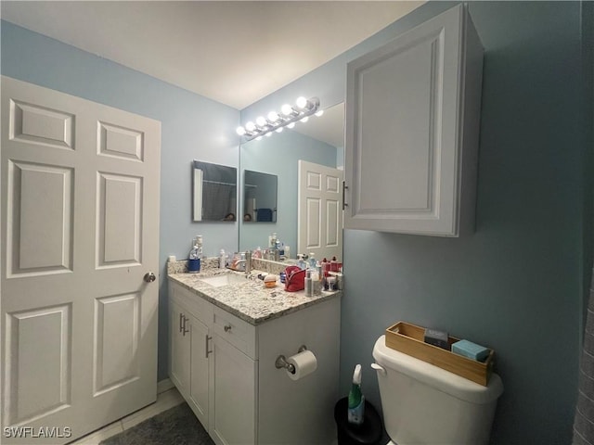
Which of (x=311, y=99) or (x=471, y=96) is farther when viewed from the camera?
(x=311, y=99)

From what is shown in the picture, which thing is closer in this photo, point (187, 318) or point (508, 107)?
point (508, 107)

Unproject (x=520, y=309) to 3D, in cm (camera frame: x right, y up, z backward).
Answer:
(83, -32, -89)

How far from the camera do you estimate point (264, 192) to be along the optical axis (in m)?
2.03

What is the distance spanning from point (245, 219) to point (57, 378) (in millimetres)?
1496

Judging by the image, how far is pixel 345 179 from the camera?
3.57 ft

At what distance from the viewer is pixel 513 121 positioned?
0.90 metres

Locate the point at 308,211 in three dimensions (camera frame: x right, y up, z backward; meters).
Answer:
(0.08, 0.07, -1.61)

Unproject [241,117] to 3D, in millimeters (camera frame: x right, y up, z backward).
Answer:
(-515, 983, -2217)

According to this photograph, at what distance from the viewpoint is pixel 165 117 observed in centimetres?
179

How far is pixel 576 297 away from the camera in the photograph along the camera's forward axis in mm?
790

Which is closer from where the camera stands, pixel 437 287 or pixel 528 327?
pixel 528 327

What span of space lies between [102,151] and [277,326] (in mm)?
1457

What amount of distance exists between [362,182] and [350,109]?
1.09 feet

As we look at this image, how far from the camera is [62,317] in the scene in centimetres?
133

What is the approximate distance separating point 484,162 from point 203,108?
197 centimetres

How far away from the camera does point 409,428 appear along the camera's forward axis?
948 mm

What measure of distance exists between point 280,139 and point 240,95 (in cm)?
52

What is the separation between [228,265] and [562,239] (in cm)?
198

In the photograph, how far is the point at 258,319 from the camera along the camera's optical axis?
979mm

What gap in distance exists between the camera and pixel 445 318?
106cm
